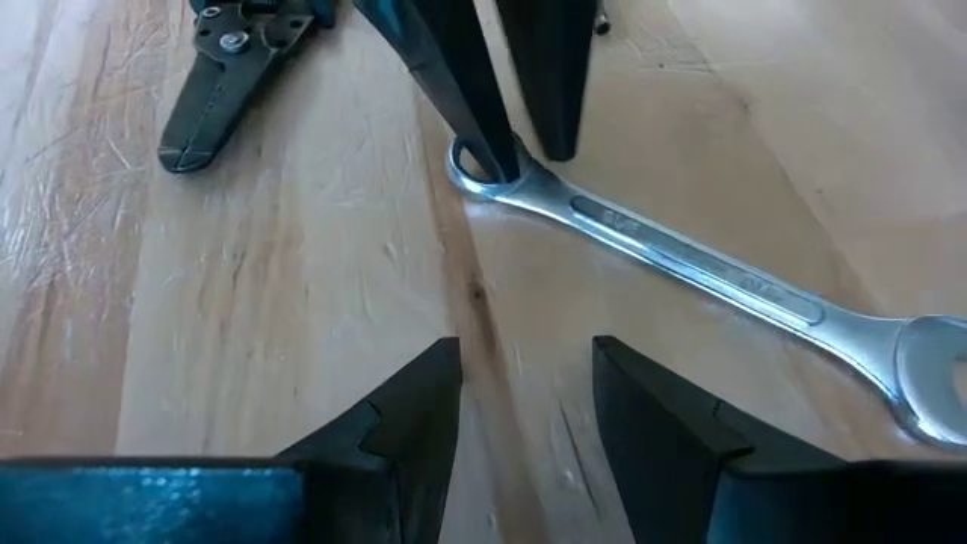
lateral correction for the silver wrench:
7.8 centimeters to the right
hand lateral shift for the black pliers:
8.1 centimeters to the left
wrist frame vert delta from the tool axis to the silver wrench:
0.5 centimeters up
